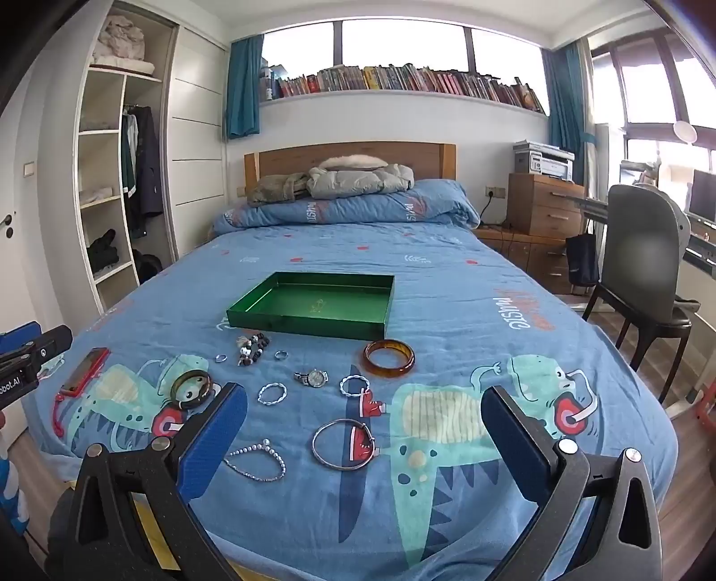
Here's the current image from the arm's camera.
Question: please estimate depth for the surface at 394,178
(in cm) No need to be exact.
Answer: about 144 centimetres

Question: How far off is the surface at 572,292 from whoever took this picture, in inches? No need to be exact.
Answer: about 67 inches

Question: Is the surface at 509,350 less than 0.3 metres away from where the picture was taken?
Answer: no

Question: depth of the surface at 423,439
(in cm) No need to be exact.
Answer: about 27 centimetres

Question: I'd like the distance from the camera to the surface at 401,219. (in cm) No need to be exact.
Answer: about 144 centimetres

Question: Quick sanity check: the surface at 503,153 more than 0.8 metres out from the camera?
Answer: yes

